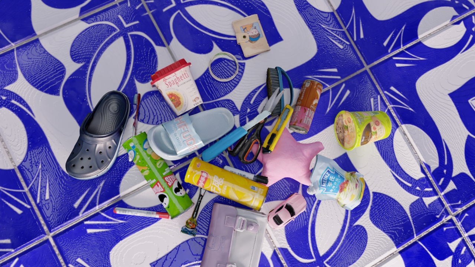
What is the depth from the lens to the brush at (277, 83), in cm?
95.7
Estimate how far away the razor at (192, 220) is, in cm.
91.1
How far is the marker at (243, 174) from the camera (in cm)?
91.5
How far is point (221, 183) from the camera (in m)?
0.856
